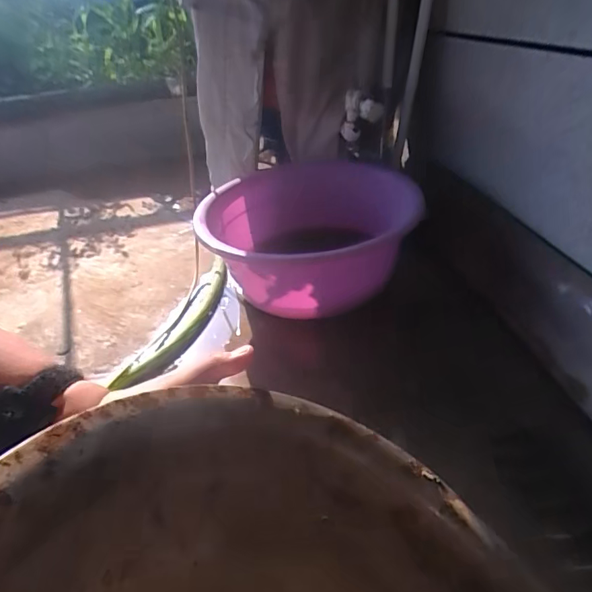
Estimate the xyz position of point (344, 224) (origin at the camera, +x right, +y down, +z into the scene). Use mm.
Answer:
(118, -175, 1171)

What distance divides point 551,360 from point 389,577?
54.0cm

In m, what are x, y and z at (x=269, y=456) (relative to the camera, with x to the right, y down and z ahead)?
(-0.019, 0.115, 0.344)

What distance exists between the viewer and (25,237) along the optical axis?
142.1 centimetres

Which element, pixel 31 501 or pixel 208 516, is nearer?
pixel 31 501

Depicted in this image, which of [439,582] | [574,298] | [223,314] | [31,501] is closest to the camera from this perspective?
[31,501]

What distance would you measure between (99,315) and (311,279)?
497 mm

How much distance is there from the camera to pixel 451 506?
373mm

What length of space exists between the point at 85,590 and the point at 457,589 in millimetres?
265

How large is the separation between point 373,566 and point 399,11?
3.589 feet

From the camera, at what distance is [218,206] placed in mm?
1089

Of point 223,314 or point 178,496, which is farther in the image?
point 223,314

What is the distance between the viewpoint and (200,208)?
108.0cm

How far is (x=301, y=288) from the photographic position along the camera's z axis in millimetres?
873

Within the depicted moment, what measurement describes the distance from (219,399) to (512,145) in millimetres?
940

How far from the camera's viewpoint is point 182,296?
3.548 ft

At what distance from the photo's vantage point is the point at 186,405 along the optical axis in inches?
11.02

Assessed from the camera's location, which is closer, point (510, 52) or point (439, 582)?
point (439, 582)

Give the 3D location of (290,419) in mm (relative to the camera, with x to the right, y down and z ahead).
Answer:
(-4, 88, 340)

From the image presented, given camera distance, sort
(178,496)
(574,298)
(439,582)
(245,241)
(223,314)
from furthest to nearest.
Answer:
(245,241), (223,314), (574,298), (439,582), (178,496)

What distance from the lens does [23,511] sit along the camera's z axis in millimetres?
184

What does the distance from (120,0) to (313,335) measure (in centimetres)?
160.3

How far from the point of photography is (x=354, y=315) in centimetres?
100.7
